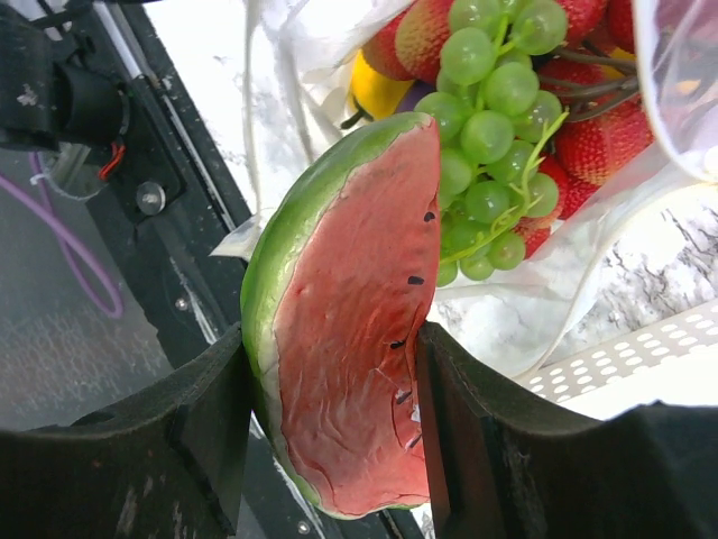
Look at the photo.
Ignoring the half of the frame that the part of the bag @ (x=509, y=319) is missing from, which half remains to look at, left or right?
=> Right
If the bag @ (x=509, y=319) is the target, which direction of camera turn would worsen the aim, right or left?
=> Left
